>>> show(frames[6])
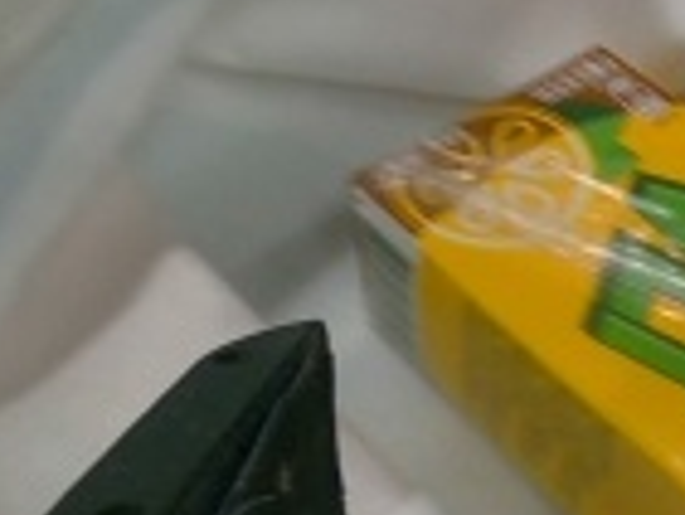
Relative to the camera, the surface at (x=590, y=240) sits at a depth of 178mm.
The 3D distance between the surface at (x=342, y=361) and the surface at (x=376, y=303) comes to 14mm.
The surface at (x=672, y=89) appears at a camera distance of 215mm.
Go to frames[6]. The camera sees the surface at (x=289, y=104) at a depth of 256mm.
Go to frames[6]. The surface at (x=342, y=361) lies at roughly 214mm from the camera.
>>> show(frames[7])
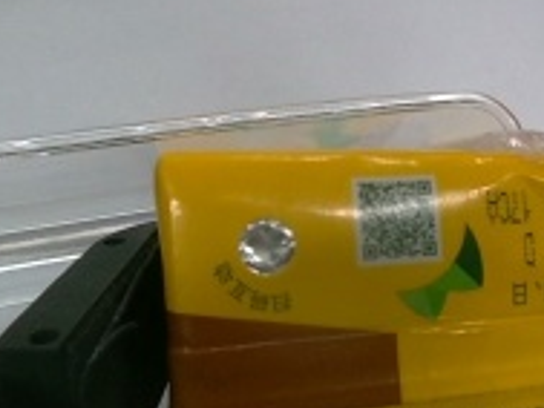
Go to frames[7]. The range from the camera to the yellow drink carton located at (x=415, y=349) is 77mm.
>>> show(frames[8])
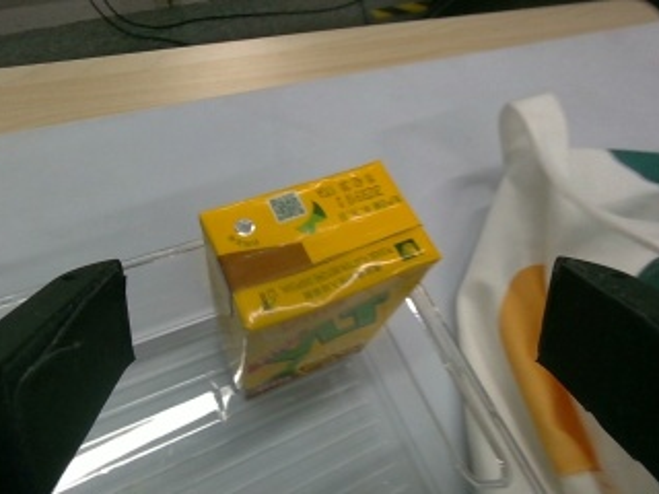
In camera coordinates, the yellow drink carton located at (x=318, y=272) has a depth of 123mm.
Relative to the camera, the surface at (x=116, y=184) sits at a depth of 254mm.
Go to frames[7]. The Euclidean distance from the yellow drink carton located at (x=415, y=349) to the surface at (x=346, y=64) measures 132mm.
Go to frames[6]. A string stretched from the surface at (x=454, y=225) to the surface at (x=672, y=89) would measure 66mm.
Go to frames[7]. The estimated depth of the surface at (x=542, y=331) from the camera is 77mm.
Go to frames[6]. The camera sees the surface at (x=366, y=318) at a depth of 219mm.
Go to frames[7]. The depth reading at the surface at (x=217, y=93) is 185mm.
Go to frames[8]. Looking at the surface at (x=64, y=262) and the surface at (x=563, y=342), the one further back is the surface at (x=64, y=262).
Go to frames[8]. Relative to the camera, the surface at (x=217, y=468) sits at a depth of 195mm.
